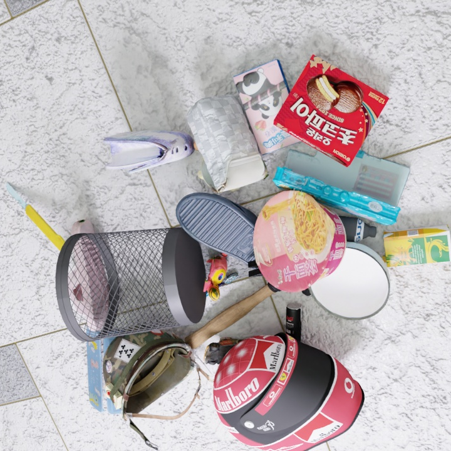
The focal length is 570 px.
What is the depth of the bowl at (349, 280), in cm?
108.1
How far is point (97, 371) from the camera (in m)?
1.289
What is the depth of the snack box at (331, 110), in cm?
100.3
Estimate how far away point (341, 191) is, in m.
0.990
